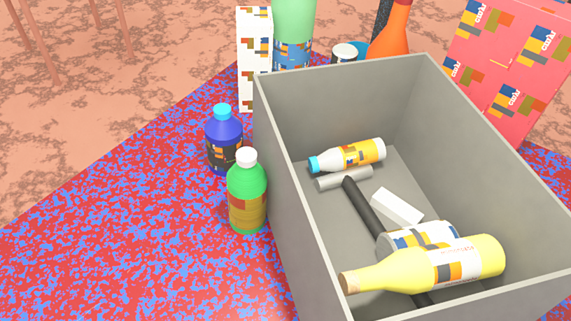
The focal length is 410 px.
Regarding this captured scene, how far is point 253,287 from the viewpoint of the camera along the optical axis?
0.63 meters

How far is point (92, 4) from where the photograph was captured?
2186 mm

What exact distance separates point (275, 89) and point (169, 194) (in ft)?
0.90

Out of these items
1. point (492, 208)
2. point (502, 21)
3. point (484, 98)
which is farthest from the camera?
point (484, 98)

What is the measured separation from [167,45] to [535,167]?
6.162 feet

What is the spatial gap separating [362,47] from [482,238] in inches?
21.24

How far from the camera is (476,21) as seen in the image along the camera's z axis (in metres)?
0.74

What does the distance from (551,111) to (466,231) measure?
66.62 inches

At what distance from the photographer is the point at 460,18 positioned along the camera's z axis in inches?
101.05

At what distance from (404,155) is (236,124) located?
33.8cm

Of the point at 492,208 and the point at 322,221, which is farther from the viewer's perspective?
the point at 322,221

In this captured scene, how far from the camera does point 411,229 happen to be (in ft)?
2.09

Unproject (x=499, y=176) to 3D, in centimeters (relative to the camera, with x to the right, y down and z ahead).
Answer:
(29.6, 2.2, 57.9)

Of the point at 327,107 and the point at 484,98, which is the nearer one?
the point at 327,107

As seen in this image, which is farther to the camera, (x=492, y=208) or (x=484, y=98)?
(x=484, y=98)

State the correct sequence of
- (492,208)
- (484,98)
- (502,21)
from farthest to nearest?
(484,98) > (502,21) > (492,208)

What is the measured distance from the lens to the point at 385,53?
720 mm

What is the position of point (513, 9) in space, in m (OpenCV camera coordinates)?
(0.377, -0.250, 0.693)

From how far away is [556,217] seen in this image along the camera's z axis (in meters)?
0.50

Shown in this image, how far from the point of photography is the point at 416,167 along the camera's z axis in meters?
0.78

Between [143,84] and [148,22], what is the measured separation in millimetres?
573

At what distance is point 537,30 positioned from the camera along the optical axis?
685 millimetres

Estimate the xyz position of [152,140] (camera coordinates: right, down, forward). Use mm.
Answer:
(-269, -41, 827)
